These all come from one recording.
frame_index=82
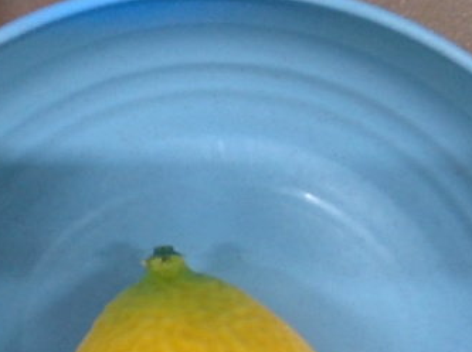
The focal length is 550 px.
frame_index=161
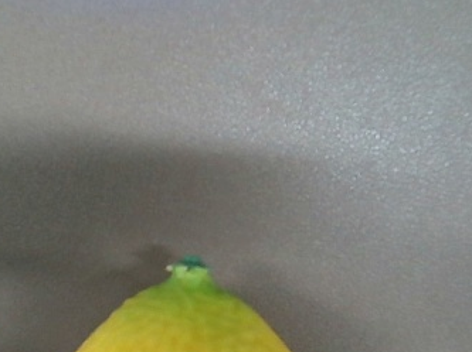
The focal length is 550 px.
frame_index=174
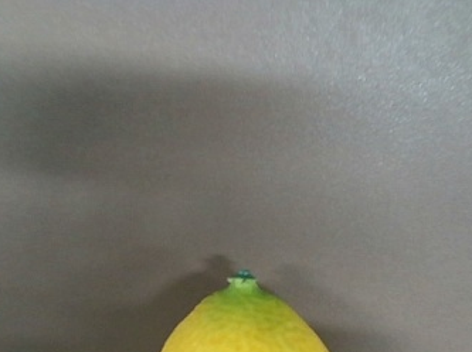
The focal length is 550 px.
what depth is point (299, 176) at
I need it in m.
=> 0.184
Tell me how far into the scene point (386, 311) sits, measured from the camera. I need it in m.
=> 0.190
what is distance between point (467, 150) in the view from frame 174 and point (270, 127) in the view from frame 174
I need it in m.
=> 0.064
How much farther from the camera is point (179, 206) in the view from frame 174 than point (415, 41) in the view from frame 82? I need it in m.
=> 0.076
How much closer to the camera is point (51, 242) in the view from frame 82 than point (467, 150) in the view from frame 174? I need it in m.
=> 0.051
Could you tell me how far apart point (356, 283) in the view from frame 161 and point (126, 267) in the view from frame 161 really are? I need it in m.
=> 0.058
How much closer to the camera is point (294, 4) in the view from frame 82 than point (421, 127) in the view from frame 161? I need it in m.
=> 0.025
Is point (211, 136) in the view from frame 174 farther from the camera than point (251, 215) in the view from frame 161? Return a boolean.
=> true
